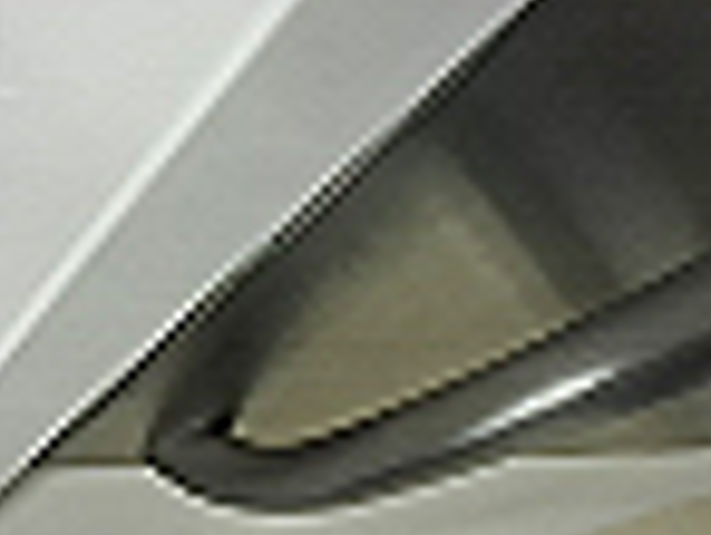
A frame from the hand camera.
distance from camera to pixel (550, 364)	0.200 m.
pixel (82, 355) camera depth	0.275 m.
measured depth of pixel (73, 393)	0.304 m.
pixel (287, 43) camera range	0.163 m.
